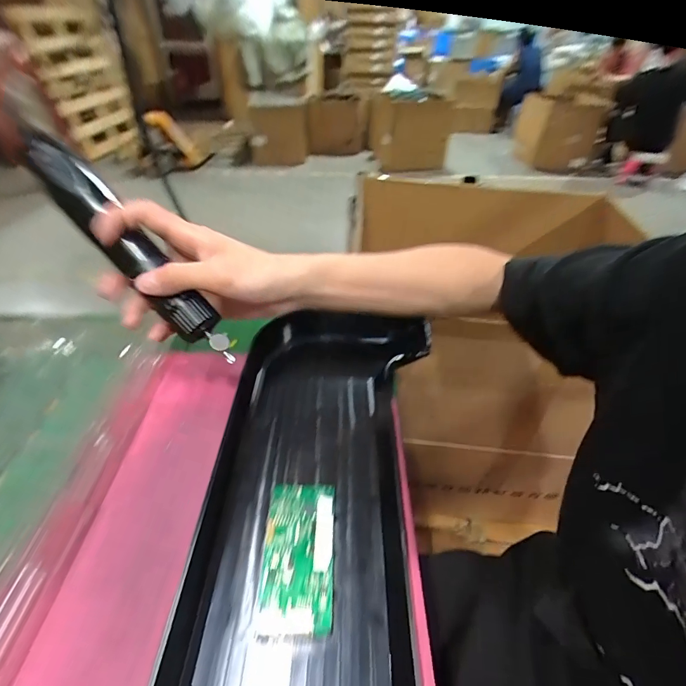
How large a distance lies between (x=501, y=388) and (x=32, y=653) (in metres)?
0.553

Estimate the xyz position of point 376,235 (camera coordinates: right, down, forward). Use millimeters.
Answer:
(109, -344, 1242)

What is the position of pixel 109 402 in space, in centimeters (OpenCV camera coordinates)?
(-22.2, 5.7, 36.9)

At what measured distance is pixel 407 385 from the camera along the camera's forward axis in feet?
1.900

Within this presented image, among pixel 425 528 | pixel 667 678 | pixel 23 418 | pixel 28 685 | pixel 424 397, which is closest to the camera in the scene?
pixel 28 685

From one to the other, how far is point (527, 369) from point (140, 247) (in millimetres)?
497

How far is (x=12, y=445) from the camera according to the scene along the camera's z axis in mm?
324

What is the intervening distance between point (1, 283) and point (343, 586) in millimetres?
2492

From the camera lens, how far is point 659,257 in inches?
10.17

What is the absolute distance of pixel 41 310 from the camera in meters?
2.091

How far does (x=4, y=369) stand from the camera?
37.9 cm

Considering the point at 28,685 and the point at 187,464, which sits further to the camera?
the point at 187,464

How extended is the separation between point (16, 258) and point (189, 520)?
2.283 metres

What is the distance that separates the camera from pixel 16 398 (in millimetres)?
359

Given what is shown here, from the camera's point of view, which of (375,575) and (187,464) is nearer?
(375,575)

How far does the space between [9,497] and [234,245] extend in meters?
0.257

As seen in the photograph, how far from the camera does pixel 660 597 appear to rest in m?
0.286

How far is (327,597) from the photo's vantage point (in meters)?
0.249

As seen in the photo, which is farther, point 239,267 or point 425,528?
point 425,528

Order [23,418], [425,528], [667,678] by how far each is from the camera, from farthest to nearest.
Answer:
[425,528], [23,418], [667,678]

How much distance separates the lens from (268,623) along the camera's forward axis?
0.801 feet

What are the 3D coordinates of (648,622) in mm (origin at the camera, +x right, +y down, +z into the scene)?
(231, 211, 293)

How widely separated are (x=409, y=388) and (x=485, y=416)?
13.5 cm
